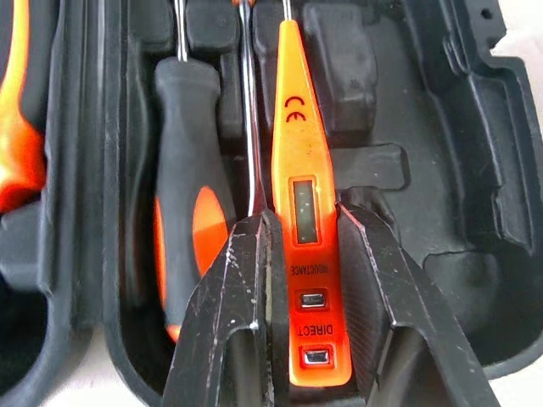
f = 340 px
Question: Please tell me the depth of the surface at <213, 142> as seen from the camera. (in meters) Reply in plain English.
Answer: Relative to the camera, the surface at <213, 142> sits at a depth of 0.104 meters.

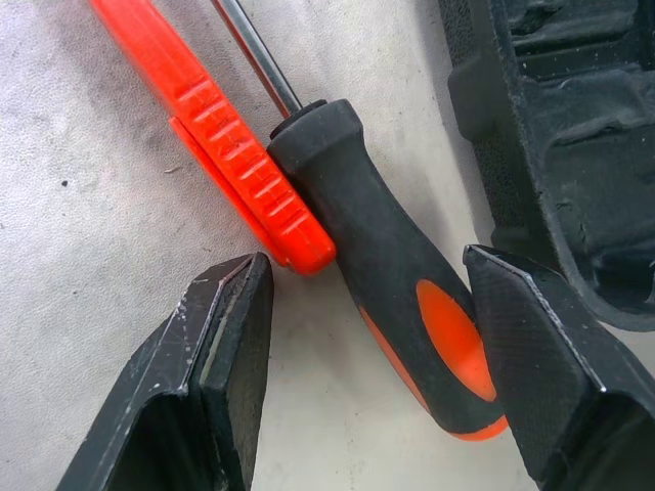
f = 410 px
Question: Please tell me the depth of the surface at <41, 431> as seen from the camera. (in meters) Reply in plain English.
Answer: Relative to the camera, the surface at <41, 431> sits at a depth of 0.086 meters.

